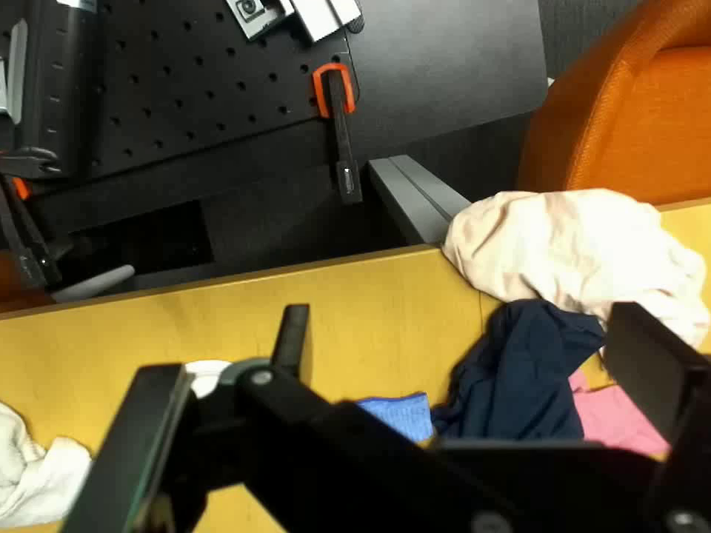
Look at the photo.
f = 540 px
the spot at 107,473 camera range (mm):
90
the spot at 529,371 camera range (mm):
651
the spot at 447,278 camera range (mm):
677
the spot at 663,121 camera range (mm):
823
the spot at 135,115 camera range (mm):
448
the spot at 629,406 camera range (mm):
710
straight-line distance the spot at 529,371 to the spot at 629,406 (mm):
171
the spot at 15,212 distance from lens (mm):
451
